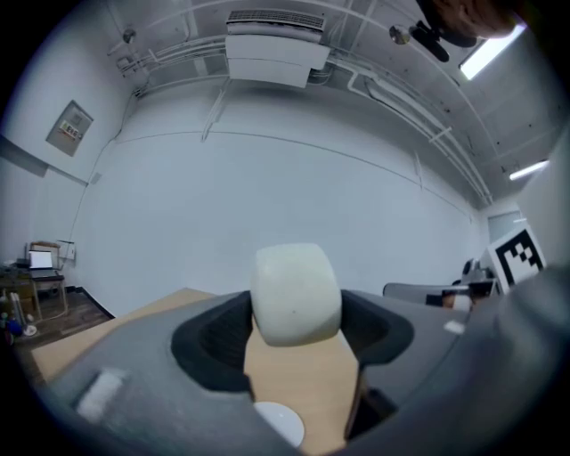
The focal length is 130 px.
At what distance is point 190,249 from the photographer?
2.758 feet

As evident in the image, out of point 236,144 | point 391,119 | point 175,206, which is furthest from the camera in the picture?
point 391,119

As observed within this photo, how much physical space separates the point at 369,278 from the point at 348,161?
107.7 centimetres

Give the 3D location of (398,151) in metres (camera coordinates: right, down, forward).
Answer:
(1.440, -0.983, 1.317)

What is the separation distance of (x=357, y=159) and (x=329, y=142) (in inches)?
12.92

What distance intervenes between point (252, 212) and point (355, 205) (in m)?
0.857

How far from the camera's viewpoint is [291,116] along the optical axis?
1161 millimetres

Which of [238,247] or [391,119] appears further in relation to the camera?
[391,119]

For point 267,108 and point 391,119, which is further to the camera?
point 391,119

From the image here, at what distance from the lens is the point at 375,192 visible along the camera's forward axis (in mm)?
1136

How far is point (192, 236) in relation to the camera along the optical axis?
0.858m

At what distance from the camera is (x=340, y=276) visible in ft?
3.186

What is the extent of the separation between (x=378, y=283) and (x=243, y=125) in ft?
6.291

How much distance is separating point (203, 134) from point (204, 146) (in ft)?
0.456

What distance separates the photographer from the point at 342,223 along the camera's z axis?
3.404 feet

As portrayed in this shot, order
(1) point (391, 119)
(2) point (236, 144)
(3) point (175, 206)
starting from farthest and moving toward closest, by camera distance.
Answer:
1. (1) point (391, 119)
2. (2) point (236, 144)
3. (3) point (175, 206)

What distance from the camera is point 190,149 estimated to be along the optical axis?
0.948 metres

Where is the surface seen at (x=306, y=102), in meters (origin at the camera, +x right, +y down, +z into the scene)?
(0.221, -1.453, 1.228)

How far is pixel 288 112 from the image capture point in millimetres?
1166

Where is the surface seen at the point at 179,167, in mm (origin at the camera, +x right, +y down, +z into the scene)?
(-929, -509, 912)

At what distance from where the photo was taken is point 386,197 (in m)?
1.150

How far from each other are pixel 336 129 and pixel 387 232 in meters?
1.178

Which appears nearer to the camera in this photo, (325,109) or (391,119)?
(325,109)
